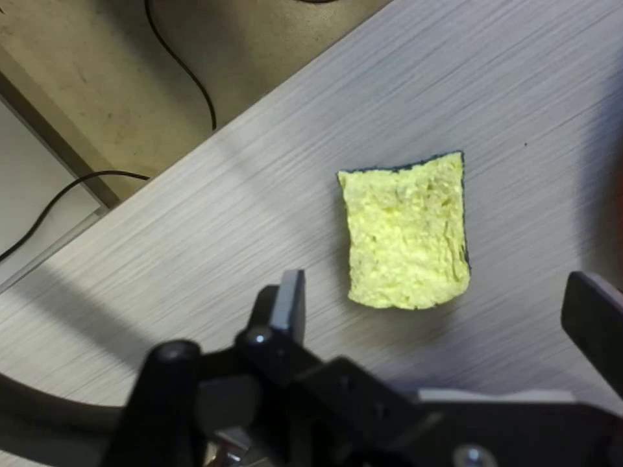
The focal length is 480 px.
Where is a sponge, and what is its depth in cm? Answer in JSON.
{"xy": [409, 233], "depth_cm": 20.1}
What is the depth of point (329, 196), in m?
0.215
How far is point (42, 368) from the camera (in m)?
0.265
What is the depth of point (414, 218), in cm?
19.7
